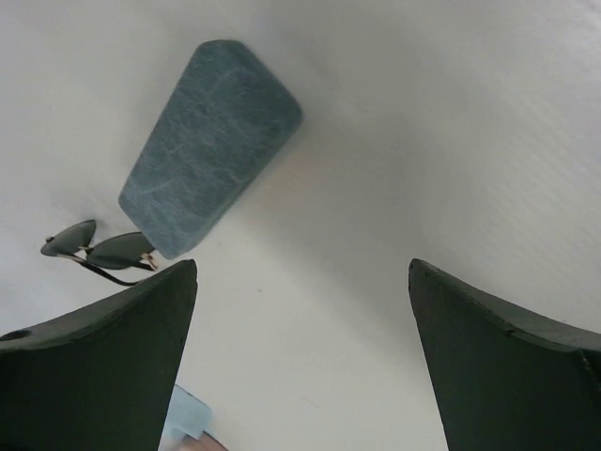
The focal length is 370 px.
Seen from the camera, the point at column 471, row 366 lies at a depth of 0.09 m.
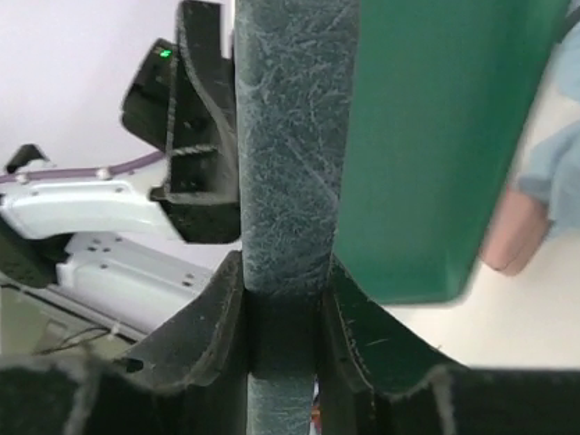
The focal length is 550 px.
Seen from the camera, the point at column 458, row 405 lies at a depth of 0.03 m.
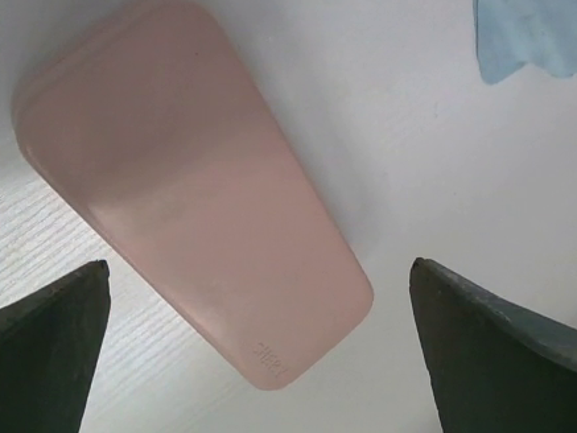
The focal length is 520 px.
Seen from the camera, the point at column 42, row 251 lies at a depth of 0.18 m.
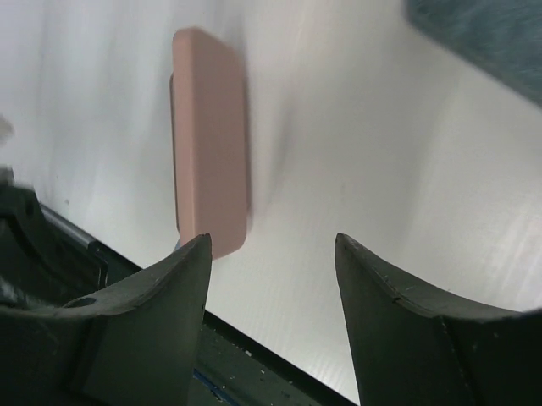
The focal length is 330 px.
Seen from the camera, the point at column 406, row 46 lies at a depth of 0.23 m.
